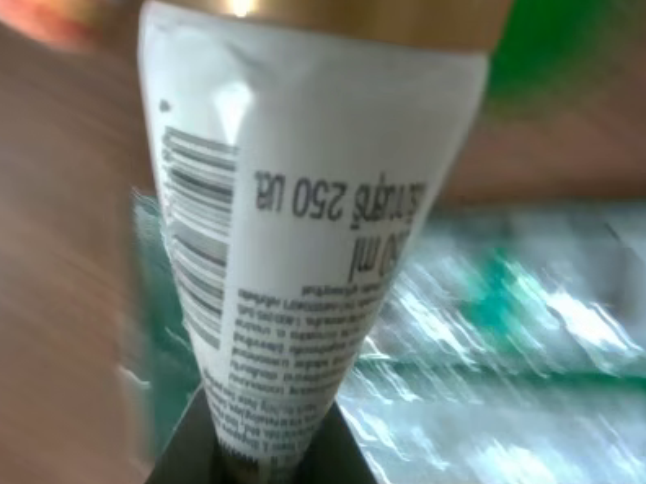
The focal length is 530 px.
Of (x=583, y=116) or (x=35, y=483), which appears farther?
(x=35, y=483)

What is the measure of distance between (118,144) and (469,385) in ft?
0.627

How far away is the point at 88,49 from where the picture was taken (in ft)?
0.713

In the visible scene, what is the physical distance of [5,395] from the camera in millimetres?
253

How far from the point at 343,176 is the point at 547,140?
0.693 feet

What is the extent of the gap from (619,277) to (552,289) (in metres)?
0.028

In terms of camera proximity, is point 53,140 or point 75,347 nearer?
point 53,140

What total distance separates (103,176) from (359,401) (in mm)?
156

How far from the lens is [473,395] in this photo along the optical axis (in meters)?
0.250

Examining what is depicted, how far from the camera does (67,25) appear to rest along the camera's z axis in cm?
20.9

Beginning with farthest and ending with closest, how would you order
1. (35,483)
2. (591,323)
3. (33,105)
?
(35,483) > (591,323) > (33,105)

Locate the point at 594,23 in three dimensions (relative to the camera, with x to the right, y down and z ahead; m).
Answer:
(0.111, -0.090, 0.230)

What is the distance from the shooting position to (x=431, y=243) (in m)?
0.230

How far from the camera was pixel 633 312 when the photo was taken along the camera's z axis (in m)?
0.242

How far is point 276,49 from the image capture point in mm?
52

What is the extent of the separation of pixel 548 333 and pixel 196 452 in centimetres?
20.9

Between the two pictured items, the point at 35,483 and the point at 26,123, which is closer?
the point at 26,123

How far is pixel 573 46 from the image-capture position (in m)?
0.232

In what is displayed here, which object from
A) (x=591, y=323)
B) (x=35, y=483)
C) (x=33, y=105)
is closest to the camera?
(x=33, y=105)

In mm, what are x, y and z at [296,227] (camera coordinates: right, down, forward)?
(-3, -2, 56)

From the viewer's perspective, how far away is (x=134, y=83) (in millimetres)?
222

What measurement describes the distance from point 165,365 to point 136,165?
99mm

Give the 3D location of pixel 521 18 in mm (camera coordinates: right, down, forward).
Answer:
(81, -93, 227)
